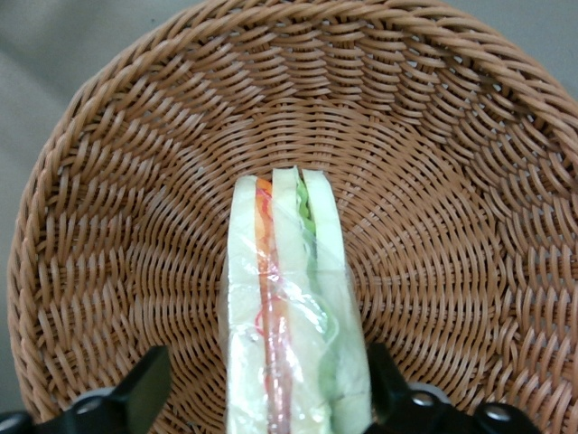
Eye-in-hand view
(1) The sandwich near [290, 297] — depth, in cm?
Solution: Maybe 13.4 cm.
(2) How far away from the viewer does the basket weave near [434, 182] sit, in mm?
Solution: Maybe 193 mm.
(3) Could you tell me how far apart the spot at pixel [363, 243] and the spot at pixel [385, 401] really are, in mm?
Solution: Estimated: 97 mm.
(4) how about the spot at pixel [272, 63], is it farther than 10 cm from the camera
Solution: yes
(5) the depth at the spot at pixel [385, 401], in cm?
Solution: About 12.0 cm from the camera.
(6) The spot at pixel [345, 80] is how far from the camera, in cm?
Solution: Roughly 18.5 cm from the viewpoint.
